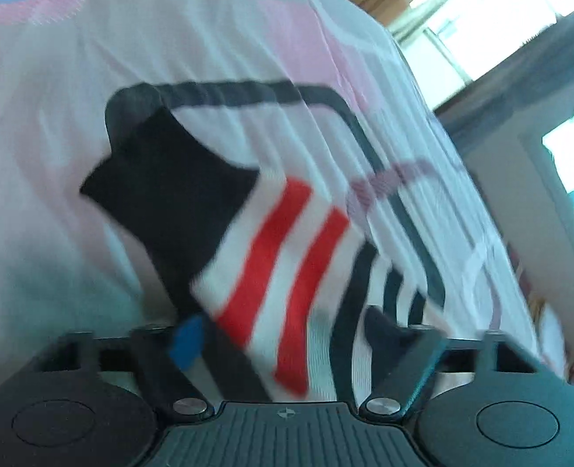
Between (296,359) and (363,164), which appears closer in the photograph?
(296,359)

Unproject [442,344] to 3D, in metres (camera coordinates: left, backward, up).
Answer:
(-0.046, -0.087, -0.033)

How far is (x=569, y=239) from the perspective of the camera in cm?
141.7

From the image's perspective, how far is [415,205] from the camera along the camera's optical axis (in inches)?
12.84

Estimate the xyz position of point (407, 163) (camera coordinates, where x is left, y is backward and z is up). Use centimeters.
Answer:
(-13.8, -35.6, 8.0)

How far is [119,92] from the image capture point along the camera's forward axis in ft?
0.514

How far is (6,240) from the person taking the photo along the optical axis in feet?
0.316

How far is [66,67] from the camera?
0.139 m

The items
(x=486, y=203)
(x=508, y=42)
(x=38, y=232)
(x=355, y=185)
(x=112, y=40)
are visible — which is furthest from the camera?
(x=508, y=42)

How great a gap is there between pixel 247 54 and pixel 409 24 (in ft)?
11.548

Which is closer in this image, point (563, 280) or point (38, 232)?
point (38, 232)

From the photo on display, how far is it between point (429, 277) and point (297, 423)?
266 mm

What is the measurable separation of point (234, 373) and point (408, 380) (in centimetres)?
9.2

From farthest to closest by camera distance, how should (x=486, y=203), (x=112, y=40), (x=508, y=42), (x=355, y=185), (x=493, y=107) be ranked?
1. (x=508, y=42)
2. (x=486, y=203)
3. (x=493, y=107)
4. (x=355, y=185)
5. (x=112, y=40)

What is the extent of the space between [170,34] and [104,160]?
12.8 cm

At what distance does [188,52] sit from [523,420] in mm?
261

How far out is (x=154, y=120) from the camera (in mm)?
161

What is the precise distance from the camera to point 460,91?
5.369ft

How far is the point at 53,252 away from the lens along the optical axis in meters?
0.109

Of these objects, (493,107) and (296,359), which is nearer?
(296,359)

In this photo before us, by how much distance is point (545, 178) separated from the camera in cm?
144.2

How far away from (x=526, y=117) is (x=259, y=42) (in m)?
1.854

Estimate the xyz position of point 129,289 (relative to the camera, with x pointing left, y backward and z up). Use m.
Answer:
(0.067, -0.128, -0.024)
